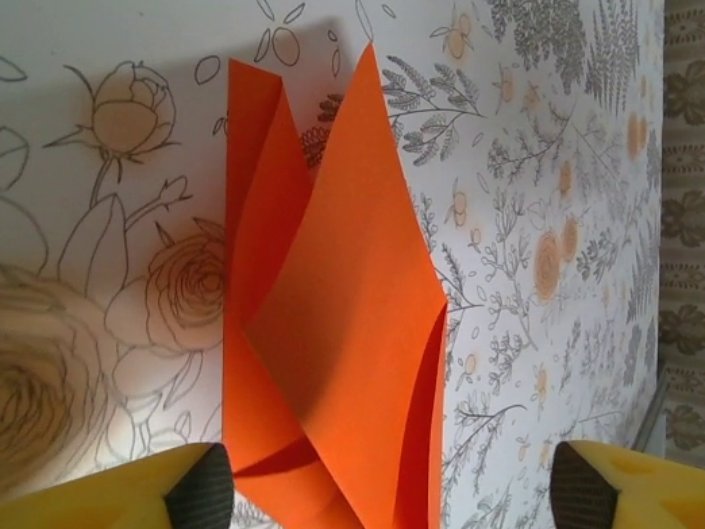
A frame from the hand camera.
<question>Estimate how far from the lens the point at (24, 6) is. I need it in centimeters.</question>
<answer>approx. 9.1 cm</answer>
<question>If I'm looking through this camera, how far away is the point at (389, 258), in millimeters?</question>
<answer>approx. 150 mm</answer>
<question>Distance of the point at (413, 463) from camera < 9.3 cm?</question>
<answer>no</answer>
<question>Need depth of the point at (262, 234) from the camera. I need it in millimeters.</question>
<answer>approx. 131 mm</answer>
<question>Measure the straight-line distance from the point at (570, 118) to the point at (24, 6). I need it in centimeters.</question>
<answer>approx. 28.5 cm</answer>
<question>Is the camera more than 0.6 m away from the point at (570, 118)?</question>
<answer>no</answer>
